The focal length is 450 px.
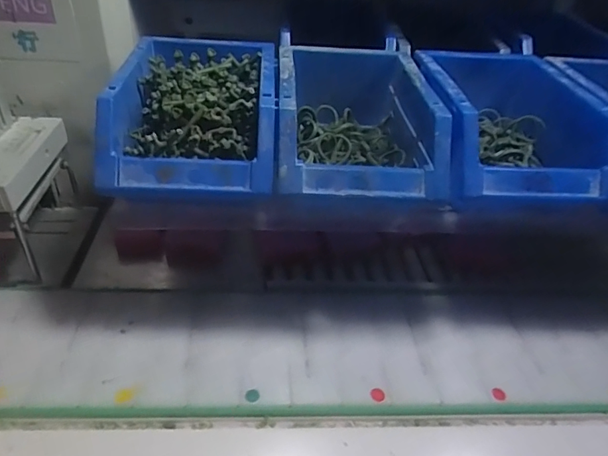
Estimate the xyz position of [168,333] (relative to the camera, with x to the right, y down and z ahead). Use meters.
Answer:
(-0.114, 0.089, 0.377)

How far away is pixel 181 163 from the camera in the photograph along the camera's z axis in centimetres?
31.7

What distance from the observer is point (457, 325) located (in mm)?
410

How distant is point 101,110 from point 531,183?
31.7 centimetres

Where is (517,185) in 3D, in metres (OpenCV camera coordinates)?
(0.159, -0.032, 0.347)

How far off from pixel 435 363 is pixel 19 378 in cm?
32.2

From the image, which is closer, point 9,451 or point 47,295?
point 9,451

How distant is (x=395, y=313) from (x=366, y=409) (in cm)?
10.0

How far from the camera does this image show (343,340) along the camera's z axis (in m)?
0.39

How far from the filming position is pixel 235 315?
0.40 m

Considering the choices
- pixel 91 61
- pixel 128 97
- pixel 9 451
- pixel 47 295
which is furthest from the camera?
pixel 91 61

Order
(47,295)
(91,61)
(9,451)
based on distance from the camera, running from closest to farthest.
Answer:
(9,451) < (47,295) < (91,61)

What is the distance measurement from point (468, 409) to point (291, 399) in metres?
0.13

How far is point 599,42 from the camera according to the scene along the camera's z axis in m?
0.54

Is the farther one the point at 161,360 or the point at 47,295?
the point at 47,295

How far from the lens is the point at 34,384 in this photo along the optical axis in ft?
1.07

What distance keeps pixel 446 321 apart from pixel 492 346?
41 mm

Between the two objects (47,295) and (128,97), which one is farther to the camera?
(47,295)

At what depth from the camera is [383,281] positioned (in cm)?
46.2

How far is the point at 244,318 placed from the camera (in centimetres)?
39.8

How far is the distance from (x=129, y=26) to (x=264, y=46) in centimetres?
13.9

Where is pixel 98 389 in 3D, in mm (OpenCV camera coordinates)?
(-153, 120, 330)

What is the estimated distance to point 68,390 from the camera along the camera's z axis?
0.33 m
